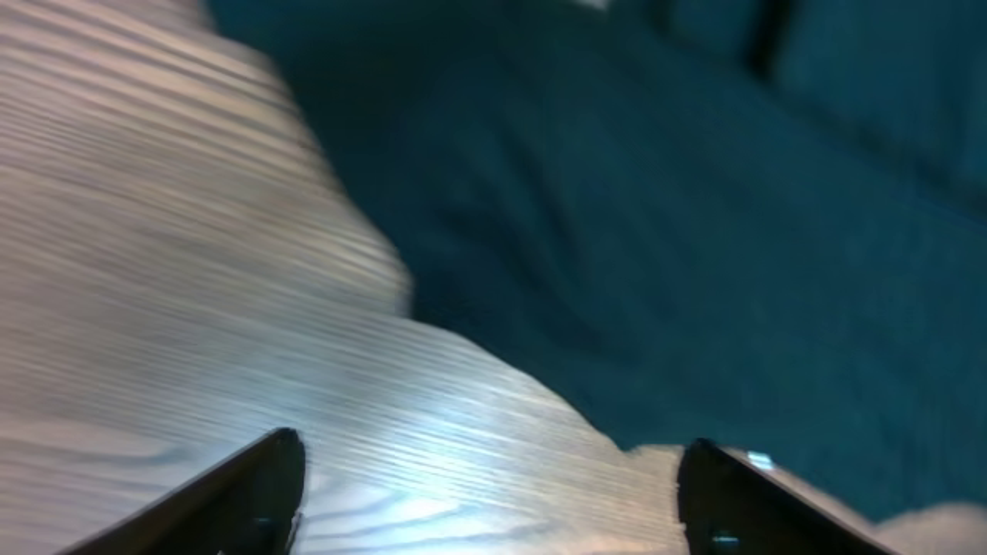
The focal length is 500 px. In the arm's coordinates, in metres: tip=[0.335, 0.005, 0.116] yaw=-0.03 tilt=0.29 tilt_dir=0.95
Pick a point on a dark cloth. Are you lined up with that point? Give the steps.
Dark cloth: pixel (670, 195)
Spot straight below the gripper: (445, 294)
Error right in the picture ~ 0.099 m
Error up in the picture ~ 0.043 m
Picture right, in the arm's axes = (cos(yaw), sin(yaw)) = (cos(-0.03), sin(-0.03)) = (1.000, -0.030)
Picture up, in the arm's axes = (-sin(yaw), cos(yaw)) = (0.030, 1.000)
Move = error right * picture right + error up * picture up = 0.099 * (1.000, -0.030) + 0.043 * (0.030, 1.000) = (0.100, 0.040) m
New position = tip + move = (0.335, 0.005) + (0.100, 0.040) = (0.435, 0.045) m
Distance to move = sqrt(0.100**2 + 0.040**2) = 0.108 m
Lined up (within 0.02 m)? 0.108 >= 0.02, so no
